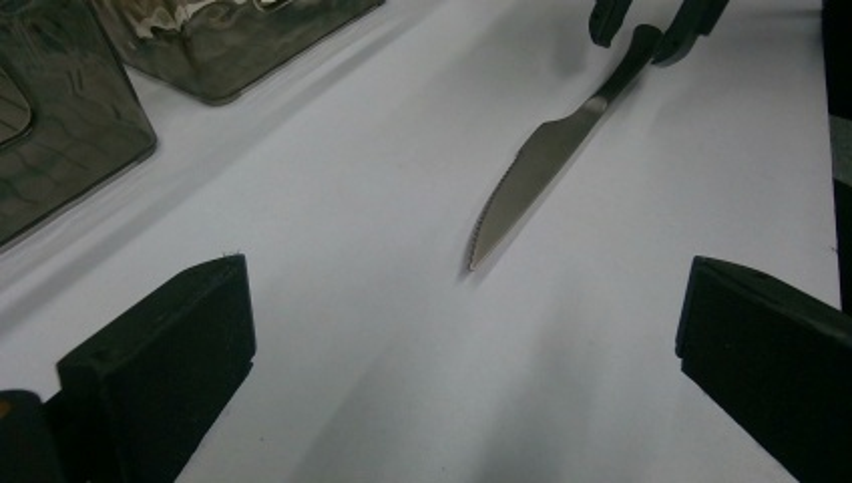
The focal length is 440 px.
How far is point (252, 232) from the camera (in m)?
0.16
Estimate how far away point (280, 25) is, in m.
0.21
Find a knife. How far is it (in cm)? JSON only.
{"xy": [555, 141], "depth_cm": 20.5}
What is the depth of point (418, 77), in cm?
23.3
